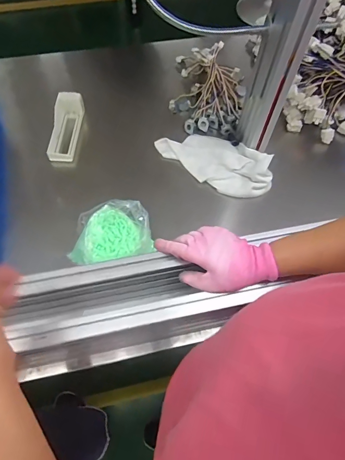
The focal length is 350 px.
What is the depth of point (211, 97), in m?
0.787
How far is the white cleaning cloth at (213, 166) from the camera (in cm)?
76.0
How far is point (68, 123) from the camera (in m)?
0.747
